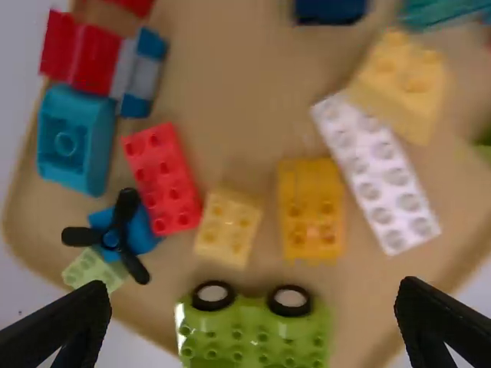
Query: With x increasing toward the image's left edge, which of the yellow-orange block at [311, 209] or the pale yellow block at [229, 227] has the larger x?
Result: the pale yellow block
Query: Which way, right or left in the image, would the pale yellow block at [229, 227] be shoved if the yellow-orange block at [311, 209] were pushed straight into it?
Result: left
